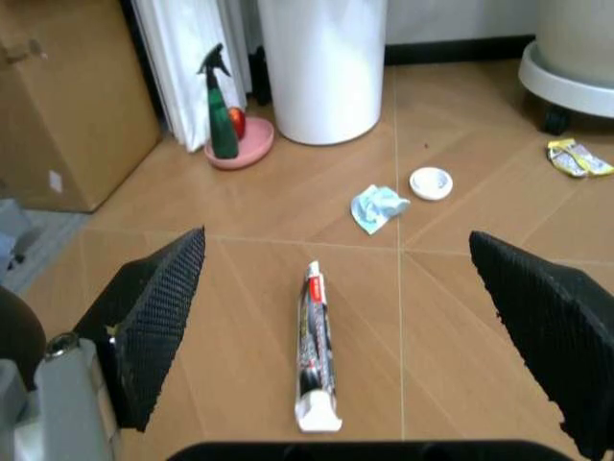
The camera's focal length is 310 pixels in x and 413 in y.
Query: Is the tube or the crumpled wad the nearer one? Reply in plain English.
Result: The tube is closer to the camera.
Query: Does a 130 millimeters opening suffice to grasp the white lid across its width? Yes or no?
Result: yes
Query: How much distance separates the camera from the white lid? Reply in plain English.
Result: That's 726 millimeters.
